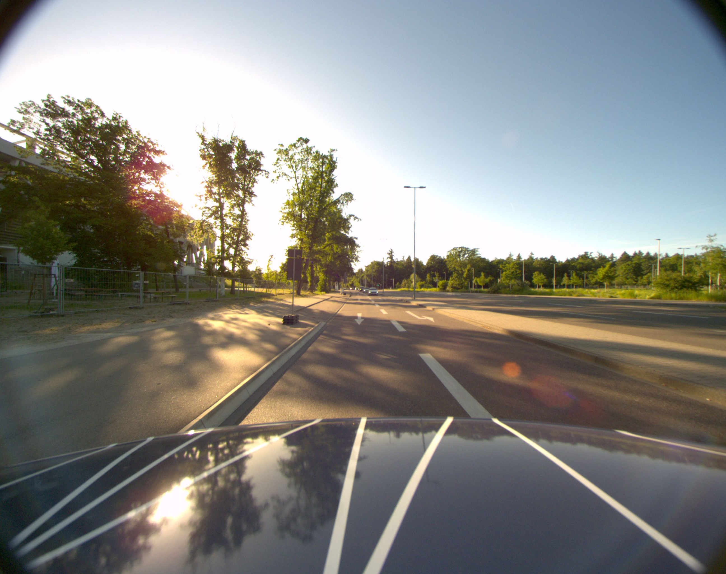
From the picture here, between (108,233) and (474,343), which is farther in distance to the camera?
(108,233)

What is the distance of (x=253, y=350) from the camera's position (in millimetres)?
6319

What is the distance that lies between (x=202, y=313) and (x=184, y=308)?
9.52 feet

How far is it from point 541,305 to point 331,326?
15.8 metres

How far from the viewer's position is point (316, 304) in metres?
22.6

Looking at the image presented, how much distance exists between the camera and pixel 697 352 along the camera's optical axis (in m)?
5.77

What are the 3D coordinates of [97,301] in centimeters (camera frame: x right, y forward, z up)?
(-1862, 1774, -84)

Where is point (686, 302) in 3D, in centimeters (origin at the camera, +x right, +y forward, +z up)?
(2346, 1857, -91)

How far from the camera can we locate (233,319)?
11.7m

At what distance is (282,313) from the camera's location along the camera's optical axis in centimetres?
1466

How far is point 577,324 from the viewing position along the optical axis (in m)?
9.92

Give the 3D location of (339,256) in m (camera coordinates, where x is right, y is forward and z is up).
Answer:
(-6.13, 62.40, 8.23)

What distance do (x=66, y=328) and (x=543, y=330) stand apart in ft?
50.5

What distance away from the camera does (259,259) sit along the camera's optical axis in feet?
98.9

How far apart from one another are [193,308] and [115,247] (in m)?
16.8

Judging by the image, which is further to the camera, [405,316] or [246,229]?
[246,229]

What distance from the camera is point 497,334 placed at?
815 cm

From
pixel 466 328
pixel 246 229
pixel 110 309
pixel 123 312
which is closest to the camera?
pixel 466 328

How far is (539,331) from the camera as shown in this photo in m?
7.77

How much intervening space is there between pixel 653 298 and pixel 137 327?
3574 centimetres

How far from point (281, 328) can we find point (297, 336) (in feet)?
6.09

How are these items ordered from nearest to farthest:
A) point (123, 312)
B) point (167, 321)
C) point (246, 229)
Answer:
point (167, 321)
point (123, 312)
point (246, 229)

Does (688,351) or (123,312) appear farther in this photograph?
(123,312)
